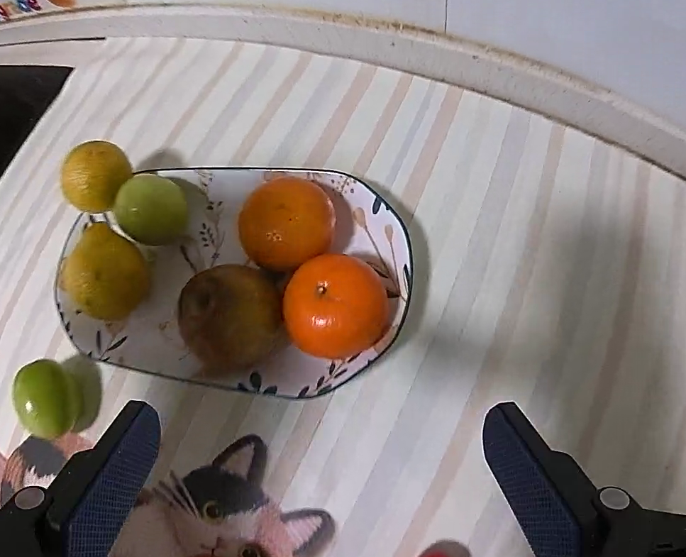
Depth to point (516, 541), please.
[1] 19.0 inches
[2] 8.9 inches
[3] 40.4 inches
2
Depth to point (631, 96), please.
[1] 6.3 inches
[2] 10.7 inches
2
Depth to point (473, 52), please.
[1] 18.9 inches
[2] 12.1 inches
2
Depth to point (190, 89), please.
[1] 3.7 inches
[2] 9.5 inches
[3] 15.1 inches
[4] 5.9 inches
3
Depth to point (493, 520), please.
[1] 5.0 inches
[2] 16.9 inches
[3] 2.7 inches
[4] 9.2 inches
4
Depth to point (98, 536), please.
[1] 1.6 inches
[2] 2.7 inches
2
